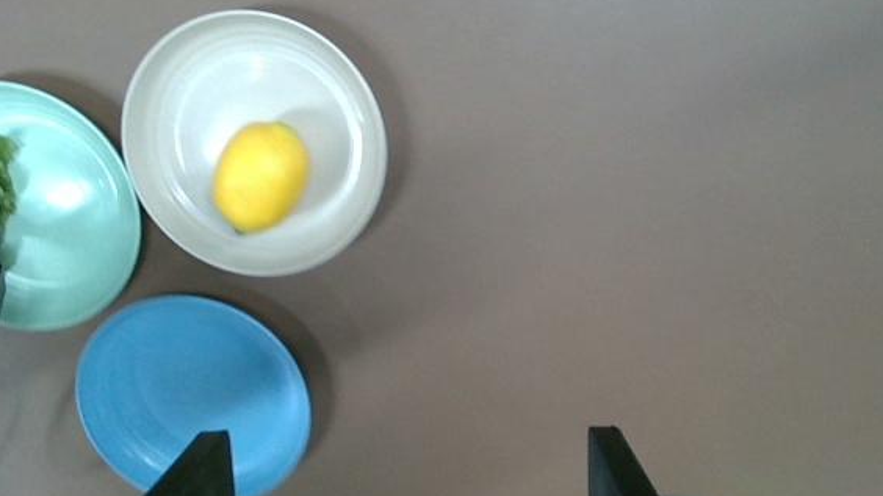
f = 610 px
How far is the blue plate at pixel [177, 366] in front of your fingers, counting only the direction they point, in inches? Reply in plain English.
Looks like 13.6 in.

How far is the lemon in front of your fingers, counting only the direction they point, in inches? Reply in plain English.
Looks like 10.1 in.

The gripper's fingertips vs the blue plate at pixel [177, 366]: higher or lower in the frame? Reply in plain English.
In the frame, the gripper's fingertips appear lower than the blue plate at pixel [177, 366].

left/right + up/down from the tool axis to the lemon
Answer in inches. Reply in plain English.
4.5 in to the left and 2.4 in up.

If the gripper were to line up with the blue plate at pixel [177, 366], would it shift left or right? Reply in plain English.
left

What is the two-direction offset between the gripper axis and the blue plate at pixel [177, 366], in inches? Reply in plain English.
The gripper should go 8.7 in to the left and 4.3 in down.

